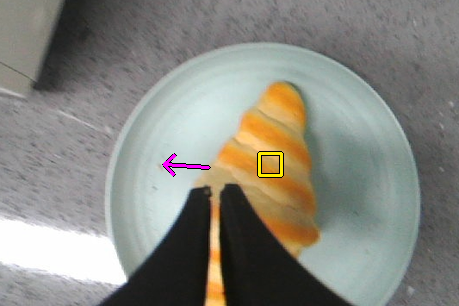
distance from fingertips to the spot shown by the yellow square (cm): 14.7
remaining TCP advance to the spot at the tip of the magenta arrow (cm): 16.3
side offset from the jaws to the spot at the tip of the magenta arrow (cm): 3.6 to the left
